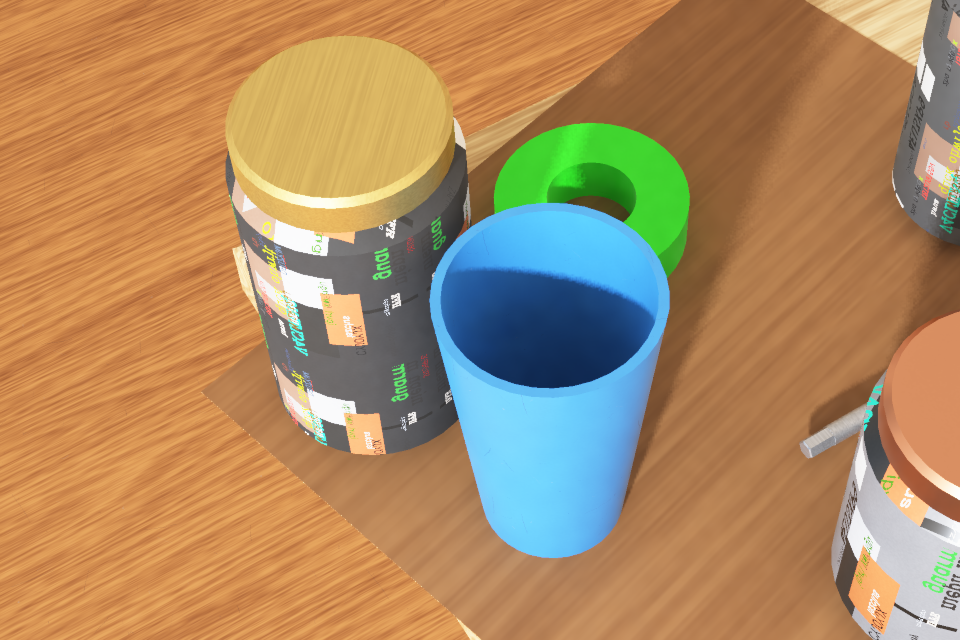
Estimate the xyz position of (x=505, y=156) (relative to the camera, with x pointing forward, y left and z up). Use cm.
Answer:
(67.2, -1.0, 6.2)

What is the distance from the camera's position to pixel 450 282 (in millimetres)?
508

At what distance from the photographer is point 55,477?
157.1cm

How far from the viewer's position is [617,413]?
49.8cm

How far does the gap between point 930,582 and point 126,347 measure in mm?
1234

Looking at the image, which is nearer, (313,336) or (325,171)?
(325,171)

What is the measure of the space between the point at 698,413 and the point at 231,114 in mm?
196

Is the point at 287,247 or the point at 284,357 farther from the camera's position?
the point at 284,357

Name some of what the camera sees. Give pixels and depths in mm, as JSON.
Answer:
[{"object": "cup", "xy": [550, 331], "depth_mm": 555}]

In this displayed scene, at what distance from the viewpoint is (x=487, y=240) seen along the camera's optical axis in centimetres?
51.5

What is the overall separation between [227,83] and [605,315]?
134.9 cm

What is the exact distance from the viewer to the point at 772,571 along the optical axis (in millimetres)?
568

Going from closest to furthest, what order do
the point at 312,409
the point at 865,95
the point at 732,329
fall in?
the point at 312,409 → the point at 732,329 → the point at 865,95

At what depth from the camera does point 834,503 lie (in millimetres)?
582

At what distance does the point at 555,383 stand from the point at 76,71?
1.380 metres

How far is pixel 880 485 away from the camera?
0.492 m

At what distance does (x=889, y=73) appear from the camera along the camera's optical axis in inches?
27.09

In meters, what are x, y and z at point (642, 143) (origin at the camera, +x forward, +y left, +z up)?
(0.648, -0.059, 0.064)
